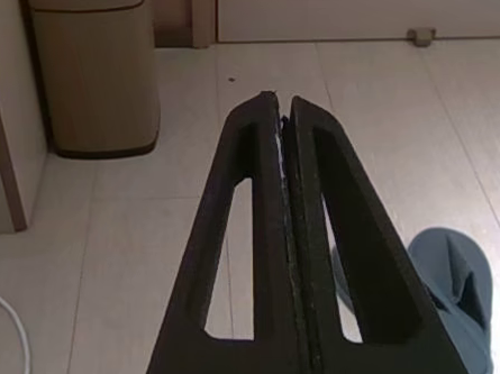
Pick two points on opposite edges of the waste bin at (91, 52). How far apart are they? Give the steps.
Physical span ≈ 16.7 cm
Edge pixels: (39, 62), (153, 42)
Apparent span = √((153 − 39)² + (62 − 42)²) = 116 px
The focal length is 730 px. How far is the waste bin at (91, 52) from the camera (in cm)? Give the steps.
Distance = focal length × physical span / apparent span = 730 × 16.7 / 116 = 105.1 cm
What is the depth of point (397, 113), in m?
1.245
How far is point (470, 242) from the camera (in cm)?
100.1
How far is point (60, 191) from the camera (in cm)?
110.3
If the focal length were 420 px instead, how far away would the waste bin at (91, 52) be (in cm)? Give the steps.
Distance = focal length × physical span / apparent span = 420 × 16.7 / 116 = 60.5 cm
